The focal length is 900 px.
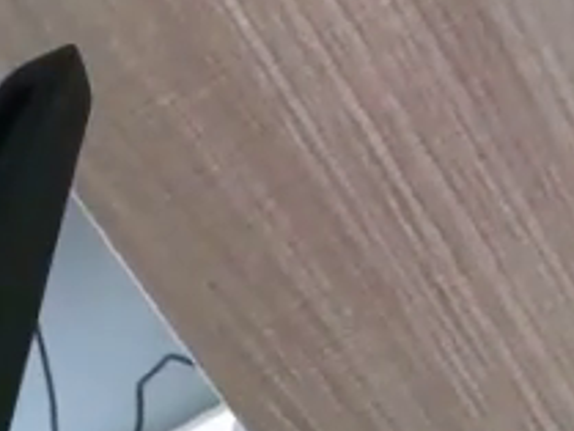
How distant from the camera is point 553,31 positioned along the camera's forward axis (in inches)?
8.97

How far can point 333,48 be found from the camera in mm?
234

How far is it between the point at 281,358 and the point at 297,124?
0.233 ft

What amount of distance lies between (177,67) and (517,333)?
123mm

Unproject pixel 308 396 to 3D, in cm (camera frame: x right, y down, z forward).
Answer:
(0.7, 5.3, 27.3)

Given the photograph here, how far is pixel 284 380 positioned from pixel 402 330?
0.038 m

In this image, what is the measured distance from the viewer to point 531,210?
9.71 inches

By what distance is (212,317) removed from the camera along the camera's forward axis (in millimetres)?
266

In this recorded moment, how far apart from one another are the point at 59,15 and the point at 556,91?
0.438 feet

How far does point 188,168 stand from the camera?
0.820 ft

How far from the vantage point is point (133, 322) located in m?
1.140

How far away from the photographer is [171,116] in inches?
9.64

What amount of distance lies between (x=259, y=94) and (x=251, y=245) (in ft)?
0.144

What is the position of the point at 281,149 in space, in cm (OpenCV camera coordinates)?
(-0.1, -1.8, 24.6)

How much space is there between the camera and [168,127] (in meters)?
0.246

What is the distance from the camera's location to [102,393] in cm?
117.8

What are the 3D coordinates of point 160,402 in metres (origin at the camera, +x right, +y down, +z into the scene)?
(-0.155, 0.233, 1.176)

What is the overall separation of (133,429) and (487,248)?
3.301 feet
